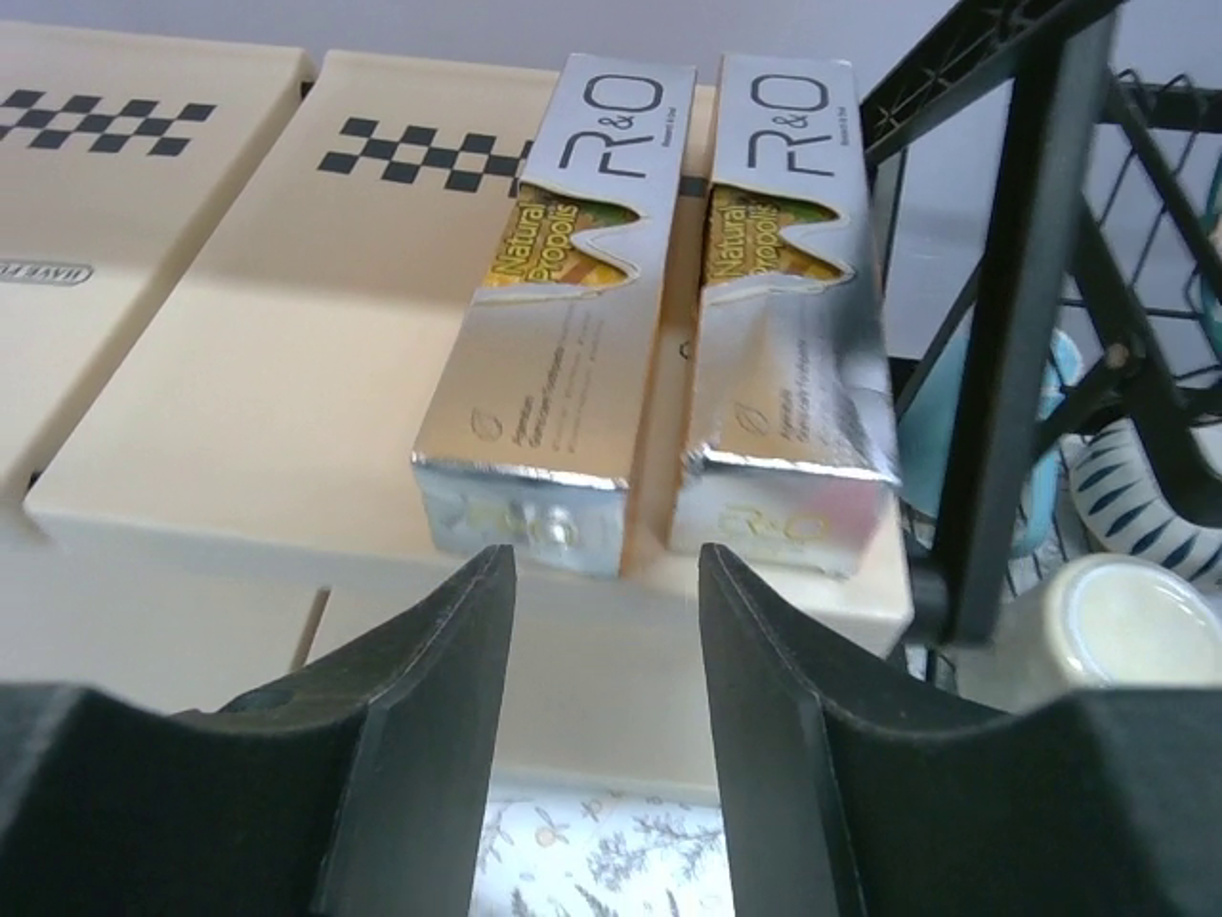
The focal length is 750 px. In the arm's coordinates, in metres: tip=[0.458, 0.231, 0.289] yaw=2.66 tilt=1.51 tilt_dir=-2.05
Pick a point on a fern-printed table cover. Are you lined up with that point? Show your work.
Fern-printed table cover: pixel (562, 851)
Where the gripper would land if it went straight down: (600, 831)
Gap right in the picture: about -0.018 m
Gap up in the picture: about -0.008 m
Picture right, in the arm's axes = (cos(yaw), sin(yaw)) = (cos(2.66), sin(2.66)) = (-0.886, 0.463)
Picture up, in the arm's axes = (-sin(yaw), cos(yaw)) = (-0.463, -0.886)
Move = gap right * picture right + gap up * picture up = -0.018 * (-0.886, 0.463) + (-0.008) * (-0.463, -0.886) = (0.020, -0.001) m
Target = tip + move = (0.458, 0.231) + (0.020, -0.001) = (0.478, 0.230) m
Distance to move = sqrt(0.020^2 + (-0.001)^2) = 0.02002 m
Lined up (within 0.02 m)? 0.02002 >= 0.02, so no
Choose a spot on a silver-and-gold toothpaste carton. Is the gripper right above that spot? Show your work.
Silver-and-gold toothpaste carton: pixel (524, 453)
Where the gripper would land if it went straight down: (600, 831)
Gap right in the picture: about -0.017 m
Gap up in the picture: about 0.025 m
Picture right, in the arm's axes = (cos(yaw), sin(yaw)) = (cos(2.66), sin(2.66)) = (-0.886, 0.463)
Picture up, in the arm's axes = (-sin(yaw), cos(yaw)) = (-0.463, -0.886)
Move = gap right * picture right + gap up * picture up = -0.017 * (-0.886, 0.463) + 0.025 * (-0.463, -0.886) = (0.003, -0.030) m
Target = tip + move = (0.458, 0.231) + (0.003, -0.030) = (0.461, 0.201) m
Distance to move = sqrt(0.003^2 + (-0.030)^2) = 0.030 m
Lined up (within 0.02 m)? 0.030 >= 0.02, so no
